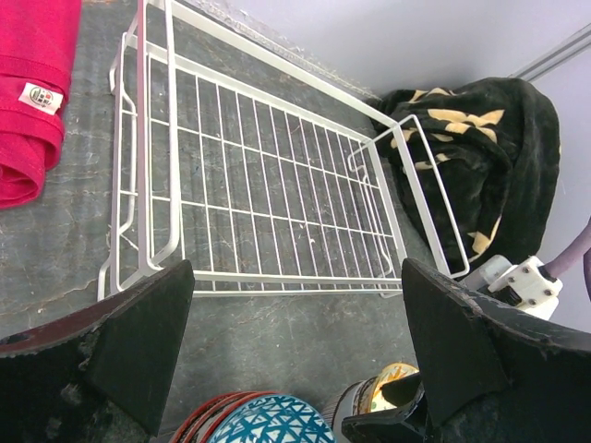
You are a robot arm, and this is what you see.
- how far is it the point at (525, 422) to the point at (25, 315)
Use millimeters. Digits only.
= 303
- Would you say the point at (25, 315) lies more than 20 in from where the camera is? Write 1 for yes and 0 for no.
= 0
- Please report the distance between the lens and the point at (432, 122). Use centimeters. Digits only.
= 66.0
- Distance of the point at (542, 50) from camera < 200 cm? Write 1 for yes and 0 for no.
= 1
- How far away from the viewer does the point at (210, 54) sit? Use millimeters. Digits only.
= 502
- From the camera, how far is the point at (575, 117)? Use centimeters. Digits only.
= 72.9
